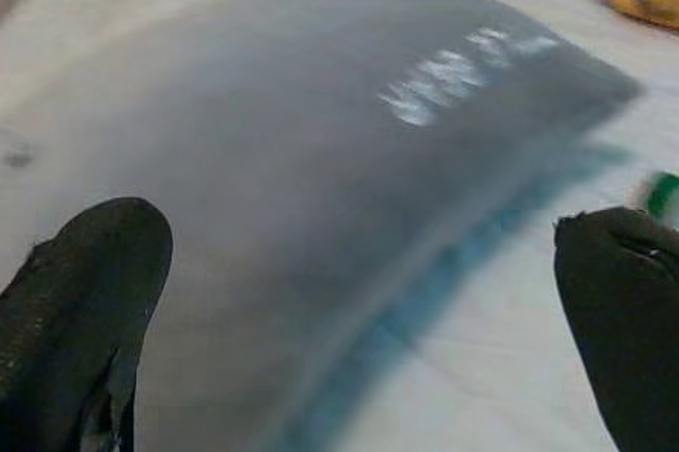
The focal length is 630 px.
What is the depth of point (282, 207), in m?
0.24
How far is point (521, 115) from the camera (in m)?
0.33
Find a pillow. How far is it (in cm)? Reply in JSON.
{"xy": [321, 127], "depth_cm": 26.7}
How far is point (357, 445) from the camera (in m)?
0.30
